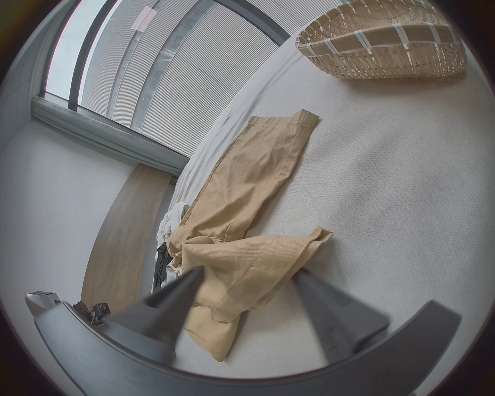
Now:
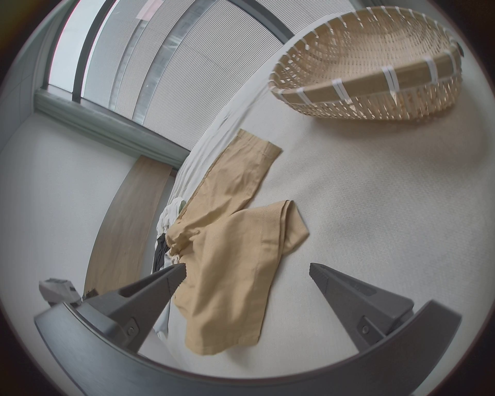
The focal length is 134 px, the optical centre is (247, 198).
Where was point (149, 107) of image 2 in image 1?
[146, 113]
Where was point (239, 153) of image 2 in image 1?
[257, 136]
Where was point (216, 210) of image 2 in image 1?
[236, 202]
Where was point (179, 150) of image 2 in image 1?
[178, 158]
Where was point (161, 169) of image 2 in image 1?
[159, 177]
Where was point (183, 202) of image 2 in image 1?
[186, 206]
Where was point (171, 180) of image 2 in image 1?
[170, 188]
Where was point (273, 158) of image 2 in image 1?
[312, 127]
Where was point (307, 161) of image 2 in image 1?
[361, 121]
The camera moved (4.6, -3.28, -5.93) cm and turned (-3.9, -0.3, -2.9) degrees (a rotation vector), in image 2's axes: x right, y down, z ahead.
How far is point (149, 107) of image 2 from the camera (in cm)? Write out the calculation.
Match in image 1: (146, 113)
Lens distortion: too large to triangulate
Estimated depth: about 92.6 cm
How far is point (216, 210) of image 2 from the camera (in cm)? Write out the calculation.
Match in image 1: (236, 202)
Lens distortion: small
Without the rotation = (236, 202) rotated by (3.9, 0.3, 2.9) degrees = (237, 192)
Disparity in x = 237 - 216 = 21 px
Pixels from centre = 237 - 247 = -10 px
Depth = (focal length * move right - pixels from centre * move ahead) / disparity = (134 * 4.6 - (-10) * (-5.93)) / 21 = (616.4 - 59.3) / 21 = 557.1 / 21 = 26.5 cm
